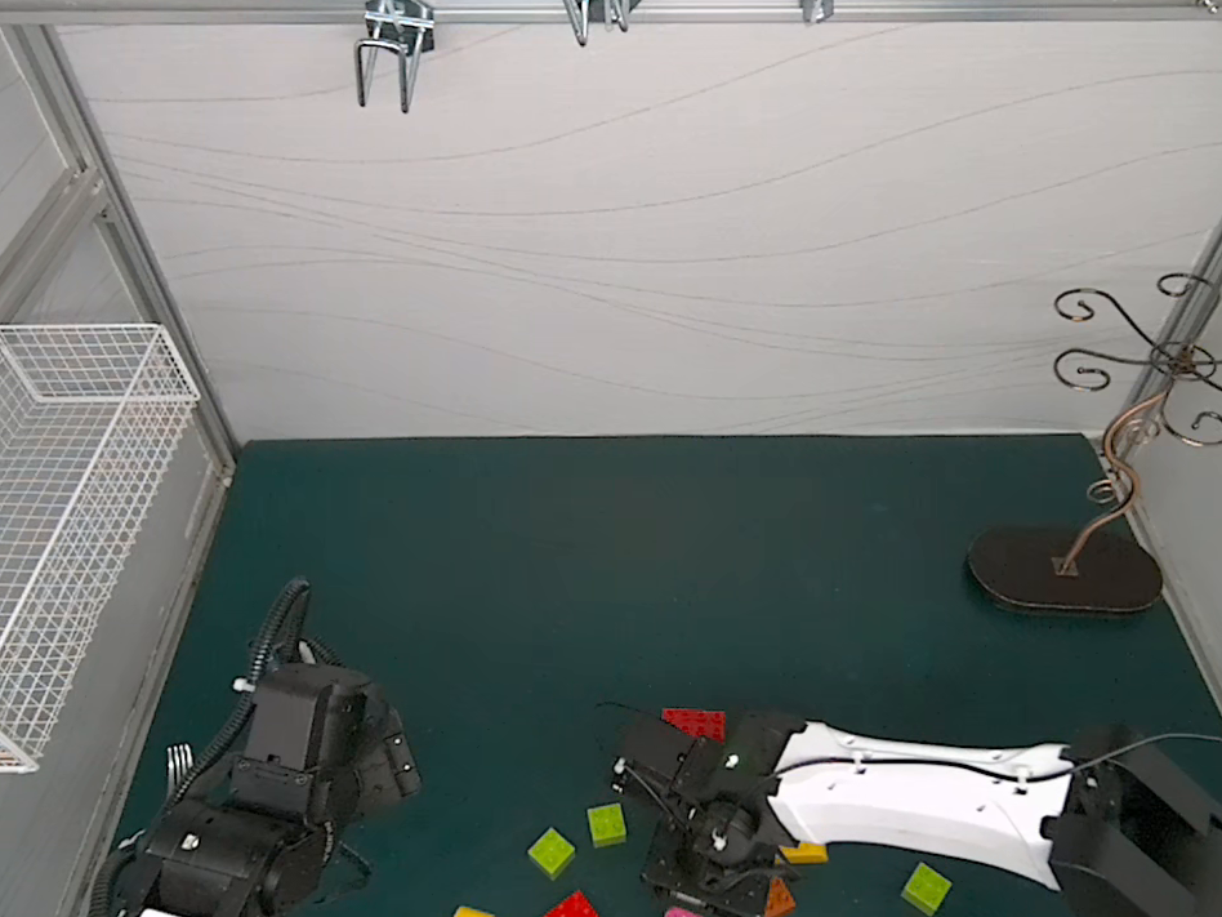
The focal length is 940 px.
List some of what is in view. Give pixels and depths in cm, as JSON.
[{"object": "black metal hook stand", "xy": [1031, 566], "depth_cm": 110.0}]
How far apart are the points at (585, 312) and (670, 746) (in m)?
0.61
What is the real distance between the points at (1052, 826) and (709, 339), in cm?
79.5
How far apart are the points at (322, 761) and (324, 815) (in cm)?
3.4
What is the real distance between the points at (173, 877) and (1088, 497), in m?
0.91
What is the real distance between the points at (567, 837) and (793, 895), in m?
0.21
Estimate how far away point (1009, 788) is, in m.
0.51
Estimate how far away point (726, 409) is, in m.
1.23
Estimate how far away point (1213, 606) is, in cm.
110.3
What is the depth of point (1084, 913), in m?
0.47
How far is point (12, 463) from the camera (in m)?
0.78
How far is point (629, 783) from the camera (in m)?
0.70
